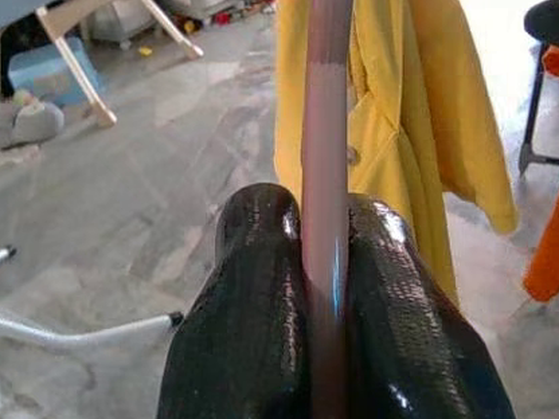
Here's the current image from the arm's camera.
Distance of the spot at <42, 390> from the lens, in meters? 1.079
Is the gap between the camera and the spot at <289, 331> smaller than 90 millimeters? yes
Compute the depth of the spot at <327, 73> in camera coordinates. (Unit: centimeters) 8.1
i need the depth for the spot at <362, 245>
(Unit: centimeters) 7.6
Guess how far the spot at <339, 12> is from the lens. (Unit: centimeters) 8.2
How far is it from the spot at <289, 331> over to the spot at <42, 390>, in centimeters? 117.3
